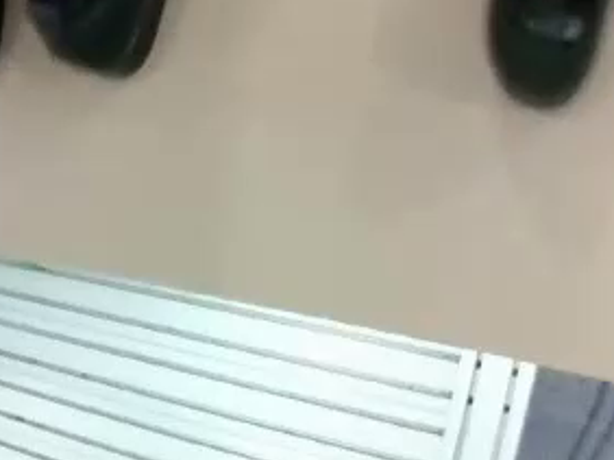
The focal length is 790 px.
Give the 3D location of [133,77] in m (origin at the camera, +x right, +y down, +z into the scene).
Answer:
(-0.125, -0.114, 0.570)

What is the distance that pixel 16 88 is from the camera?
59.7 cm

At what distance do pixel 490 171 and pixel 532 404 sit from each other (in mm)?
972

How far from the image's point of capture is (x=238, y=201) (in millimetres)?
540

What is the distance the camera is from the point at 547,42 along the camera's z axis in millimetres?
409

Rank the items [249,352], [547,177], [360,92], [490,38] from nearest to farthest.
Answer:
1. [490,38]
2. [547,177]
3. [360,92]
4. [249,352]

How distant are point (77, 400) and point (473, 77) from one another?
0.46m

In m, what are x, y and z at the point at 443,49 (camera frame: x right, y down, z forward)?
(0.092, -0.119, 0.513)

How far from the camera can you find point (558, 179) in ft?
1.60

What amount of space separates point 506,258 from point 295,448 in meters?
0.27

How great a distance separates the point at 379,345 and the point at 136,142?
0.25m

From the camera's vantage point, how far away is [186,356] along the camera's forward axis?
0.69 meters

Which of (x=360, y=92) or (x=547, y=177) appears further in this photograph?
(x=360, y=92)

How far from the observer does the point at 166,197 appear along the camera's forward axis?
0.56 m

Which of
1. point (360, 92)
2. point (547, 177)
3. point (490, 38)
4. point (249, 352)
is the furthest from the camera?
point (249, 352)

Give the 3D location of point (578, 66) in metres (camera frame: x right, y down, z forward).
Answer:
(0.154, -0.093, 0.425)

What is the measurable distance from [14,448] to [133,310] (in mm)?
195

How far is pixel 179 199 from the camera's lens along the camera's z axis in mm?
552

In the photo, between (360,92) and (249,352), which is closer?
(360,92)

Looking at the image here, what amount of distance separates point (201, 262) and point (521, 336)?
22.1cm

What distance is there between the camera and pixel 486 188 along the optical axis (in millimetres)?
498

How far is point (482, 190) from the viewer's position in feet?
1.64
